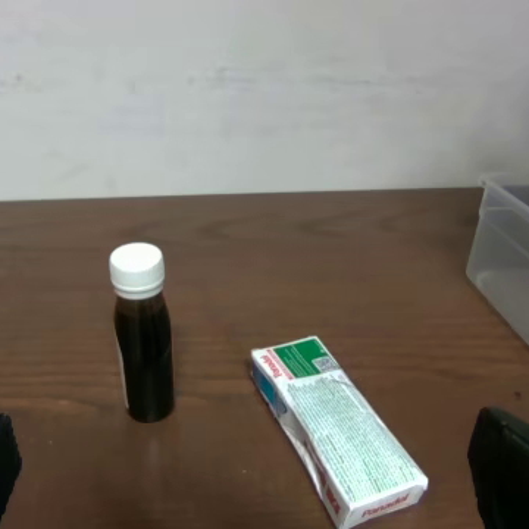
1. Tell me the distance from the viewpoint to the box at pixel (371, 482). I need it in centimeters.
Approx. 24.0 cm.
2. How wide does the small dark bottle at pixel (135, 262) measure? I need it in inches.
Approx. 1.2 in.
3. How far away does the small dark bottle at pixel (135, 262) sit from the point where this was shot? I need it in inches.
Approx. 10.2 in.
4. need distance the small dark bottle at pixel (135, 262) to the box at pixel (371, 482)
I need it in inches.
Approx. 6.6 in.
